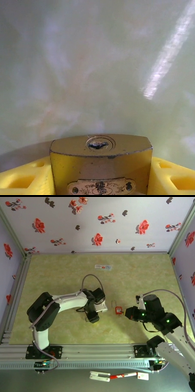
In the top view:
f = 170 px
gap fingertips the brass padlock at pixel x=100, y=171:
2.3 centimetres
